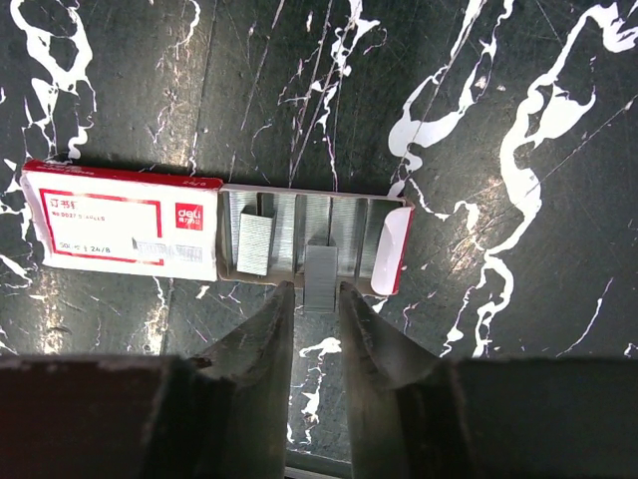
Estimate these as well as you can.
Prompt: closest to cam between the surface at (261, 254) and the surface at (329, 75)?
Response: surface at (329, 75)

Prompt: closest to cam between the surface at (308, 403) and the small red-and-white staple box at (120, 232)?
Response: small red-and-white staple box at (120, 232)

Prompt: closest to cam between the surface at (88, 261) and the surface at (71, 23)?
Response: surface at (71, 23)

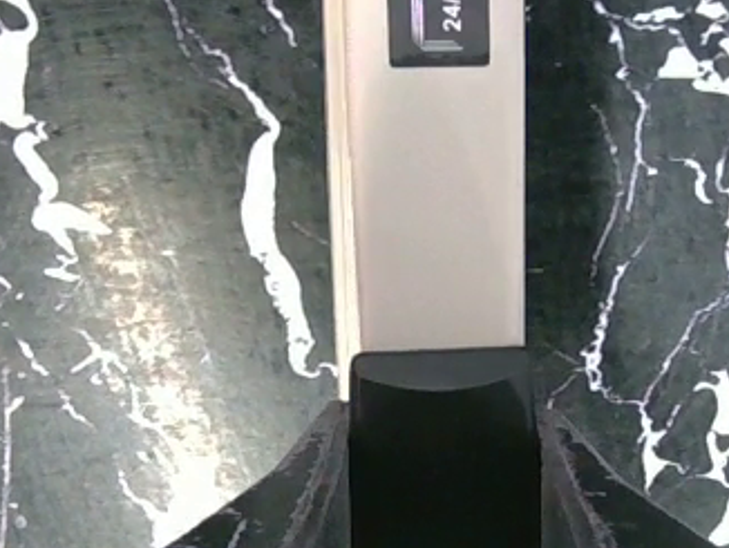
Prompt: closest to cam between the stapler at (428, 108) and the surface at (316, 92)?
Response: stapler at (428, 108)

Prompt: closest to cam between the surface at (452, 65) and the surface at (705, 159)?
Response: surface at (452, 65)

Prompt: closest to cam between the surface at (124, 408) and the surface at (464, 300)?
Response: surface at (464, 300)

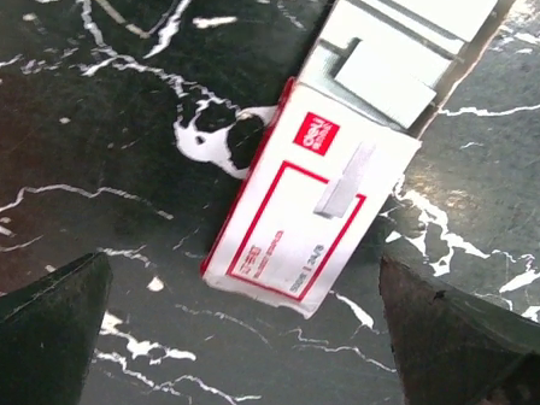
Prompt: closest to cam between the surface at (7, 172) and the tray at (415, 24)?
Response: tray at (415, 24)

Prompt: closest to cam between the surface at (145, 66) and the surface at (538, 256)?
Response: surface at (145, 66)

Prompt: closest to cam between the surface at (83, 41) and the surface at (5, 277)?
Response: surface at (83, 41)

